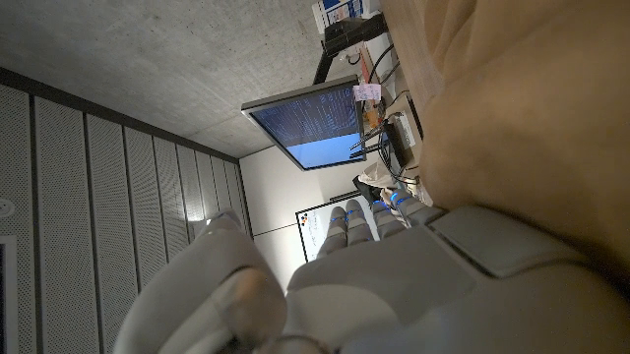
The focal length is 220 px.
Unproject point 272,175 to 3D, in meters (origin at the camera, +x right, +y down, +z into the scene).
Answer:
(-0.514, -0.134, 2.556)

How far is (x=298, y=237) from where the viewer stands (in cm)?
234.9

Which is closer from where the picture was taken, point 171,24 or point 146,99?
point 171,24

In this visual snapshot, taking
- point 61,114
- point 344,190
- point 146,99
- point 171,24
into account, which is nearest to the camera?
point 171,24

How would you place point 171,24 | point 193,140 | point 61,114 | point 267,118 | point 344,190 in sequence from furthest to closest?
1. point 344,190
2. point 193,140
3. point 61,114
4. point 171,24
5. point 267,118

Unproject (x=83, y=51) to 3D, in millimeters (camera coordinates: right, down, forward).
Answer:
(-1070, -577, 1003)

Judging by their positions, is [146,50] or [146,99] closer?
[146,50]

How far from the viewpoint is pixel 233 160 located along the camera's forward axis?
8.416 feet

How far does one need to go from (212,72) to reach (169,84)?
0.26 m

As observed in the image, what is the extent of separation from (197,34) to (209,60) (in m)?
0.16

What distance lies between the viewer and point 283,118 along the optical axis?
756mm

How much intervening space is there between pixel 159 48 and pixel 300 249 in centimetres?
185.9

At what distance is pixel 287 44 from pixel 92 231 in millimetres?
1415

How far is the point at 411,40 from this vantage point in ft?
1.36

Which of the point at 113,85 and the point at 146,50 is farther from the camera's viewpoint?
the point at 113,85

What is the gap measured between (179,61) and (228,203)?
1346 millimetres

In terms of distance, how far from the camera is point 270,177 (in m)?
2.56

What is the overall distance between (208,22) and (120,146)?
0.94m

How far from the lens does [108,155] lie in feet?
4.28

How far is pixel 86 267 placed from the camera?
1.08m

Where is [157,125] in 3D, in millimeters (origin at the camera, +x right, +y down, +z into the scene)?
(-1198, -437, 1653)

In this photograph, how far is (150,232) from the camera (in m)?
1.42

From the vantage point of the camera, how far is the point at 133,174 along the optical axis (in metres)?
1.42
